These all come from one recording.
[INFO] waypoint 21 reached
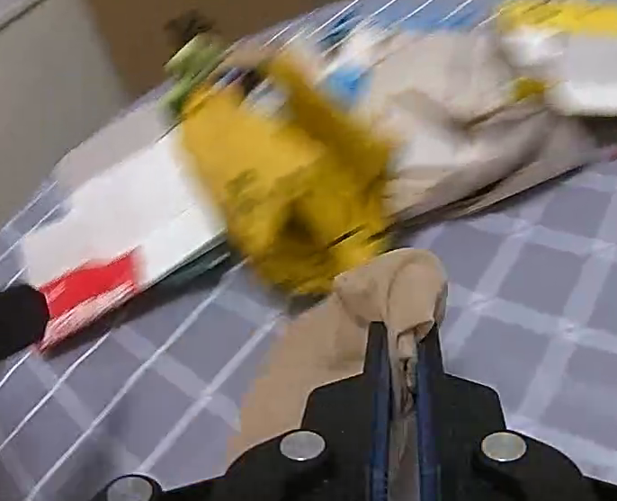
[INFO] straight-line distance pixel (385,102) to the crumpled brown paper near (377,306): 13.8 cm
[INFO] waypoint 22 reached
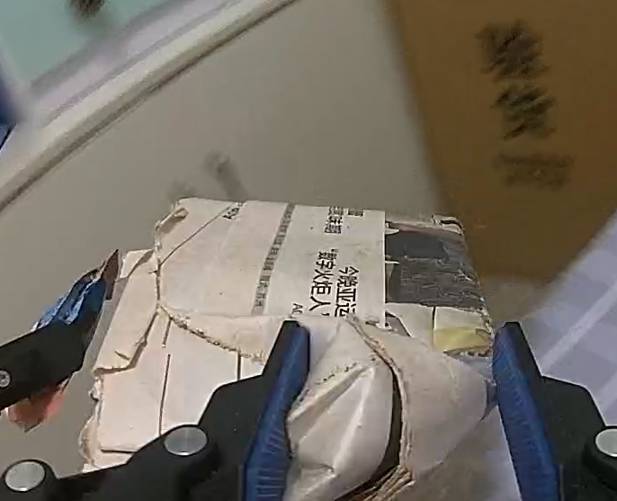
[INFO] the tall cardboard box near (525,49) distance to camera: 82.6 cm
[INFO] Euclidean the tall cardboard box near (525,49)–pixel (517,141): 19.2 cm
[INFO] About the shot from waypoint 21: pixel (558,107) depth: 20.3 cm
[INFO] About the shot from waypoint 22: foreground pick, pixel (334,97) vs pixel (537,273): Pixel (334,97)
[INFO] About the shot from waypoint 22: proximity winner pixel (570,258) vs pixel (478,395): Pixel (478,395)
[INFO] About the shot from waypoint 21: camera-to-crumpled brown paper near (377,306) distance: 13.5 cm
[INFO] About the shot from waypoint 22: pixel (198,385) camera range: 12.6 cm
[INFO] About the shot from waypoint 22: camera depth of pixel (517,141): 96.2 cm
